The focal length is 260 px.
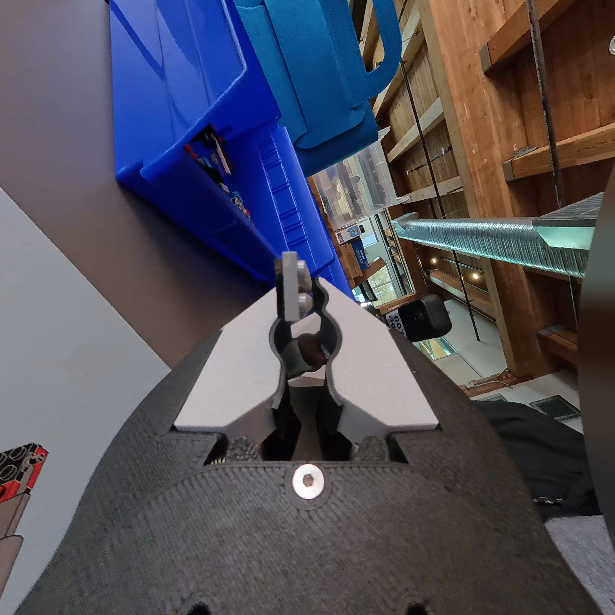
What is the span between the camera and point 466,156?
318.6cm

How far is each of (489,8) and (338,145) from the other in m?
4.07

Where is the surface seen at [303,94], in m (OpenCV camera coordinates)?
(-0.008, -0.374, 0.454)

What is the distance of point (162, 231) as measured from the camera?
0.608ft

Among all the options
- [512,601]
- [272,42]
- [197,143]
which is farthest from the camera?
[272,42]

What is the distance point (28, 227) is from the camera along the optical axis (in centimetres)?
10.3

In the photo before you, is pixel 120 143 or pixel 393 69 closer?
pixel 120 143

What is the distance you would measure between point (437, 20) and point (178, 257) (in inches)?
169.37

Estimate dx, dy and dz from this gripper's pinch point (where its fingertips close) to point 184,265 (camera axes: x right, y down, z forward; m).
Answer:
(-0.094, -0.016, 0.043)

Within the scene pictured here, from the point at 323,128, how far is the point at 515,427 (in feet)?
1.85

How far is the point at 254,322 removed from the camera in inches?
3.92

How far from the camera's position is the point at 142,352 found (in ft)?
0.43

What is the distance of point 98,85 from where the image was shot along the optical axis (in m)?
0.18

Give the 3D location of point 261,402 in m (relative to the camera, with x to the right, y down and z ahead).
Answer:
(-0.012, 0.025, 0.069)

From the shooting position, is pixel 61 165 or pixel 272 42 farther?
pixel 272 42

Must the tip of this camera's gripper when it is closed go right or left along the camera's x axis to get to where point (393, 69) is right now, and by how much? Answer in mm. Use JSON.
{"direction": "right", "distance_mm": 143}

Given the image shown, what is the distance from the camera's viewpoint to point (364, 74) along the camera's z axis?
1.449 feet

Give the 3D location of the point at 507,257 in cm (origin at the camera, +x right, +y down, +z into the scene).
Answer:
(204.6, -50.9, 263.9)

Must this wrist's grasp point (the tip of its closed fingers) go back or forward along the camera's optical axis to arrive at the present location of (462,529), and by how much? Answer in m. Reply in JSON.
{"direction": "back", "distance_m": 0.108}

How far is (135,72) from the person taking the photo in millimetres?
177

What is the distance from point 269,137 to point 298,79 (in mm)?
146

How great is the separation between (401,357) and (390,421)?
0.96 inches

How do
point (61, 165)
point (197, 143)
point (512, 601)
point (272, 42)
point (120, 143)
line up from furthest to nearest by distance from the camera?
point (272, 42) → point (197, 143) → point (120, 143) → point (61, 165) → point (512, 601)

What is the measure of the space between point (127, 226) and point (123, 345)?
7.7cm

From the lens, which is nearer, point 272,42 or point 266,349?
point 266,349

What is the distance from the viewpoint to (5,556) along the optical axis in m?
0.07

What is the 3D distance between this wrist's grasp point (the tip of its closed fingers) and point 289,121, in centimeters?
45.6
